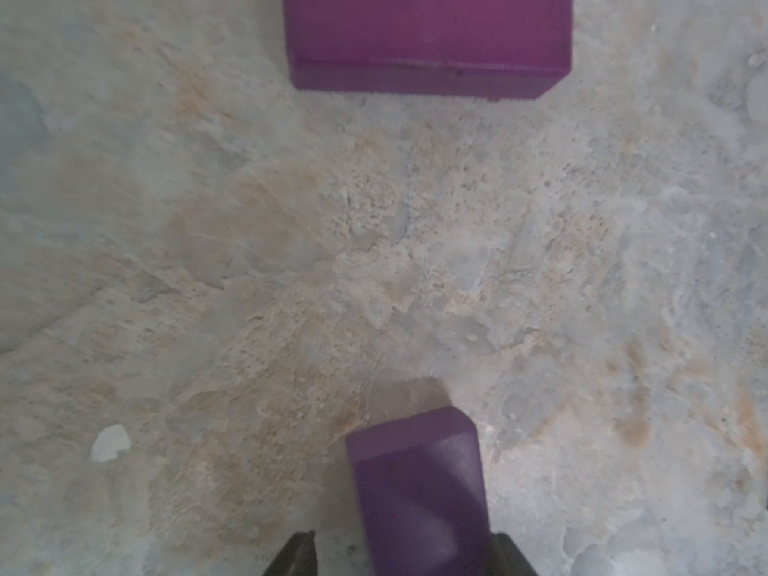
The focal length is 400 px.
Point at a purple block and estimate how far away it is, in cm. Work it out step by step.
Pixel: (415, 457)
Opposite edges: (369, 553), (489, 529)
Size in pixels = √((489 − 369)² + (553 − 529)²) = 122 px
Real size ≈ 2.7 cm
Depth = focal length × real size / size in pixels = 400 × 2.7 / 122 = 8.9 cm
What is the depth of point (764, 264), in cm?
11.4
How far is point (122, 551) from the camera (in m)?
0.091
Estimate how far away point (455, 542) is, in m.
0.088
